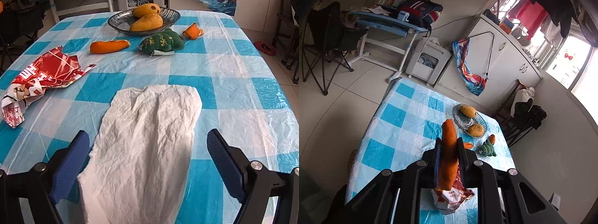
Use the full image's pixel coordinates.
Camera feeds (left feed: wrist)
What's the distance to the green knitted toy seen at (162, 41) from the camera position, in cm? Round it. 24cm
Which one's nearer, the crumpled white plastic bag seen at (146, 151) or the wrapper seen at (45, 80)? the crumpled white plastic bag
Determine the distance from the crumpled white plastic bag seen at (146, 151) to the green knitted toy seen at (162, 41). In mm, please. 160mm
